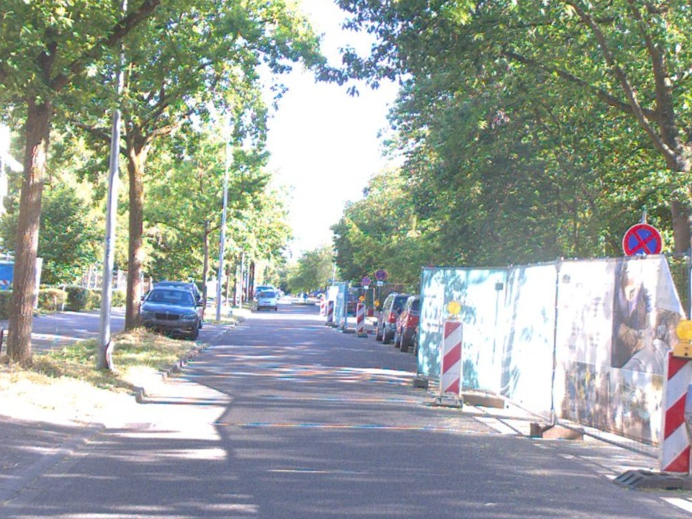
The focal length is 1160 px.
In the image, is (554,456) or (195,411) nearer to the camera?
(554,456)

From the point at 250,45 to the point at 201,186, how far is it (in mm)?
30184

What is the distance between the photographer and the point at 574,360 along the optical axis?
1311cm

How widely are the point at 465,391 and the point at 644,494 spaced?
9.95 m

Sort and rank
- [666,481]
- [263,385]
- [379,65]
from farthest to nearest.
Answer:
1. [379,65]
2. [263,385]
3. [666,481]

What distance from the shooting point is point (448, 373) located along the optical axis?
16857 mm

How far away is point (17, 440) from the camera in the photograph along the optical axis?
1114 centimetres

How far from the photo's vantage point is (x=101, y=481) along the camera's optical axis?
369 inches

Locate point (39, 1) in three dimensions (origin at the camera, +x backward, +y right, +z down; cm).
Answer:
(-1461, -383, -306)

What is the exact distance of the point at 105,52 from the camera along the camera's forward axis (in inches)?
615

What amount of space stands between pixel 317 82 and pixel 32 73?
452 inches

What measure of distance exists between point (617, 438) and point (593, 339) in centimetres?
187

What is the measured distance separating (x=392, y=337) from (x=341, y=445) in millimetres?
26507

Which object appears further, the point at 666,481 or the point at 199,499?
the point at 666,481

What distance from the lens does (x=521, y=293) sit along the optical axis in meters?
15.9

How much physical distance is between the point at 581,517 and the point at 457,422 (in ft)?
19.9

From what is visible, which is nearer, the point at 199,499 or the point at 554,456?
the point at 199,499

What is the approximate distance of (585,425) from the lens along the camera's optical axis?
44.1ft

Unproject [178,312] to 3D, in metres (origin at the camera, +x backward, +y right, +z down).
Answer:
(-33.50, -4.83, 1.46)

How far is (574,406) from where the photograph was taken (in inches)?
512

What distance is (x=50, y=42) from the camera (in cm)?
1617

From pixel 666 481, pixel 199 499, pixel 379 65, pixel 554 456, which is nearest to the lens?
pixel 199 499

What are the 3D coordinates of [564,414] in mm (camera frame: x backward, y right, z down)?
(-13366, 2529, 1712)
